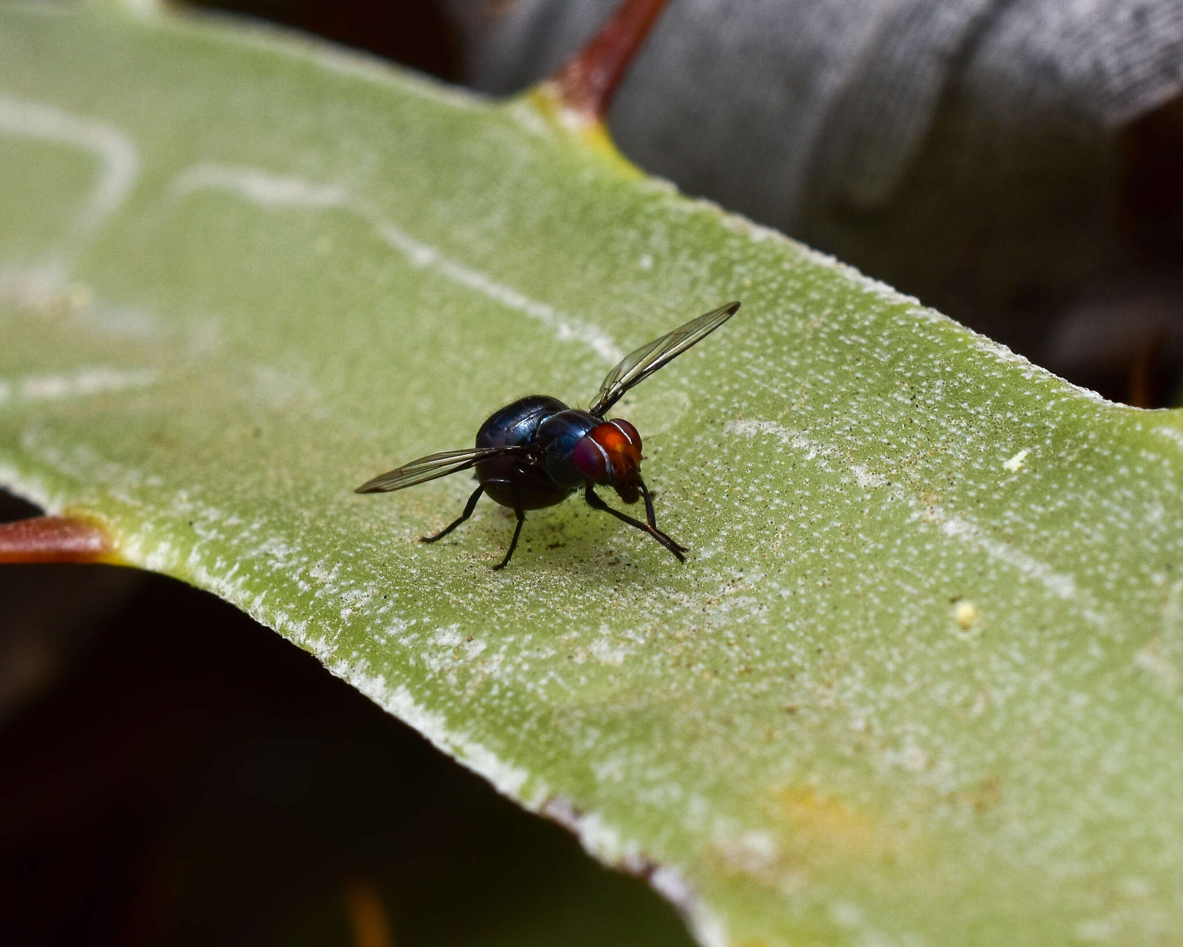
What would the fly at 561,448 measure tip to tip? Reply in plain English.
The real-world length of the fly at 561,448 comes to approximately 13 millimetres.
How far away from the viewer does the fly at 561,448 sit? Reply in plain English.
Seen from the camera, the fly at 561,448 lies at a depth of 51 millimetres.
